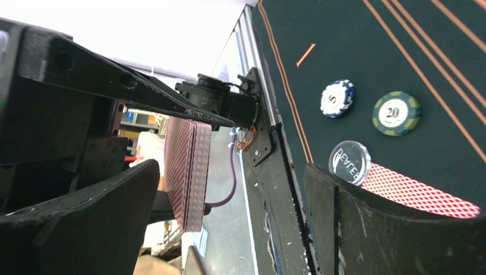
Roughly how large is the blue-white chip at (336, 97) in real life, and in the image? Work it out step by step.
Physical size ≈ 4.6 cm
Opposite edges: (325, 114), (348, 80)
Apparent size = sqrt((348 - 325)^2 + (114 - 80)^2) = 41 px
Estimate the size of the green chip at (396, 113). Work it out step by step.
Physical size ≈ 4.0 cm
Opposite edges: (396, 91), (396, 135)
Apparent size = 135 - 91 = 44 px
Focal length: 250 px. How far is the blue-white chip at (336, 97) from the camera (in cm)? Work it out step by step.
Depth = focal length * physical size / apparent size = 250 * 4.6 / 41 = 28.0 cm
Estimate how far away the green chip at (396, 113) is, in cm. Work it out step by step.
Depth = focal length * physical size / apparent size = 250 * 4.0 / 44 = 22.7 cm
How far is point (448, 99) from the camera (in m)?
0.19
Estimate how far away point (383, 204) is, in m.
0.08
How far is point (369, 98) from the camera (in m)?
0.26
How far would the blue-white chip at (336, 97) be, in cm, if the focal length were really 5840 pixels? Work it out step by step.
Depth = focal length * physical size / apparent size = 5840 * 4.6 / 41 = 655.2 cm
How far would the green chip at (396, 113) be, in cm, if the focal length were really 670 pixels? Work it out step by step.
Depth = focal length * physical size / apparent size = 670 * 4.0 / 44 = 60.9 cm
